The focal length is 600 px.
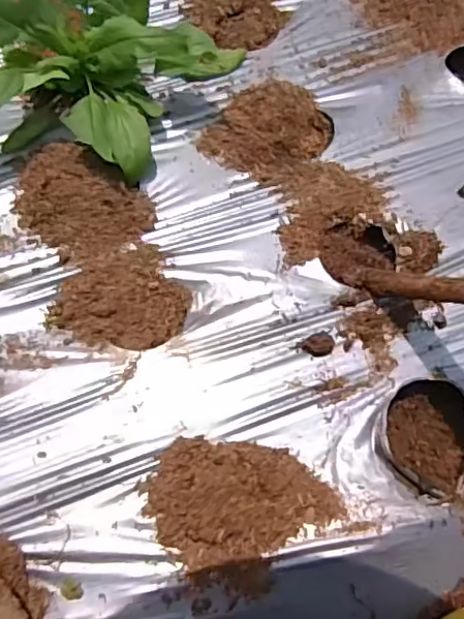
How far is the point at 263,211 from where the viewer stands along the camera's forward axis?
0.586 m

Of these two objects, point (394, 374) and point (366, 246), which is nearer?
point (394, 374)

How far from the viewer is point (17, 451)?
19.31 inches

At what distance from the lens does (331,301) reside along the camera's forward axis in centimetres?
55.0

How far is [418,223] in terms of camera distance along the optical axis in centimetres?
58.7

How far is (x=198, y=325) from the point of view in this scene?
0.540 m

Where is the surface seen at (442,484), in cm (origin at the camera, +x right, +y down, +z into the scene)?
(17.7, 14.7, 48.7)

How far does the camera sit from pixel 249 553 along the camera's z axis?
46.6 centimetres

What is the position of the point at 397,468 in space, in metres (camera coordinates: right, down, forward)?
(0.140, 0.134, 0.491)

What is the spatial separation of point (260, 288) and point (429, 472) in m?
0.218

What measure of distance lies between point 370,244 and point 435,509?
0.854 feet

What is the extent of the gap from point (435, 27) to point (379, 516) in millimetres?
548

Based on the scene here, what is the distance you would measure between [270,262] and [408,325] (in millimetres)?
141

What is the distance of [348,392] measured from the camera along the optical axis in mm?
518

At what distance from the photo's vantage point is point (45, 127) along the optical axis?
0.622 meters

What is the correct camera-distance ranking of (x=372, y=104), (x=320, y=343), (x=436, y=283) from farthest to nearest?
(x=372, y=104) > (x=320, y=343) > (x=436, y=283)

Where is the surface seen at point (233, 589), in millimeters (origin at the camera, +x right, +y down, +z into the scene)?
(2, 219, 461)

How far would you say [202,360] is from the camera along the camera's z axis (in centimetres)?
52.5

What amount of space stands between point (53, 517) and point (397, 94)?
536 mm

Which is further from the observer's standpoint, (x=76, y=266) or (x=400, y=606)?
(x=76, y=266)

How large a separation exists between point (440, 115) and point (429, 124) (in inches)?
0.78

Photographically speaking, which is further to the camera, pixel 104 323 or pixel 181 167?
pixel 181 167

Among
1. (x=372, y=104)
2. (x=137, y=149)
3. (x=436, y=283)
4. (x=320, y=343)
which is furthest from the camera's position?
(x=372, y=104)
